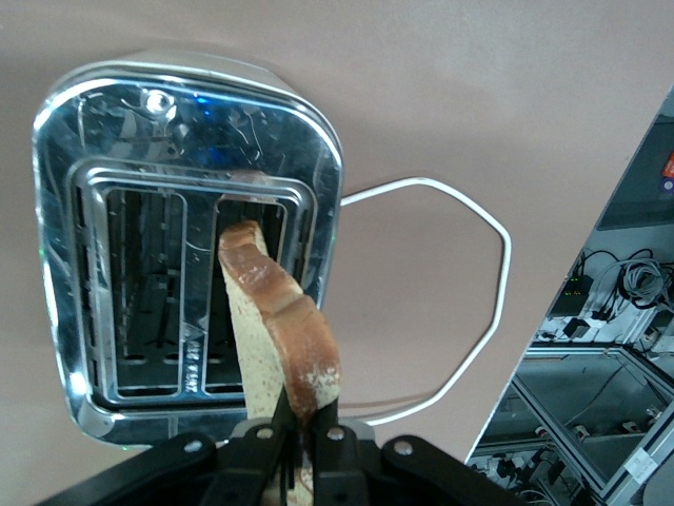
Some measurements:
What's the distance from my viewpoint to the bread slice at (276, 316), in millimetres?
About 141 mm from the camera.

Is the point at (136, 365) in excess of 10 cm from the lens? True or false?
True

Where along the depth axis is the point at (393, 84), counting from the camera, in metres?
The depth is 0.386 m.

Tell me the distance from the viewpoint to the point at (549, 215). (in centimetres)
It's 51.1 cm away.

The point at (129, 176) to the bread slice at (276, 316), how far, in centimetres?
Estimated: 11.1 cm.

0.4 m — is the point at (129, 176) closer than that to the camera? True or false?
True

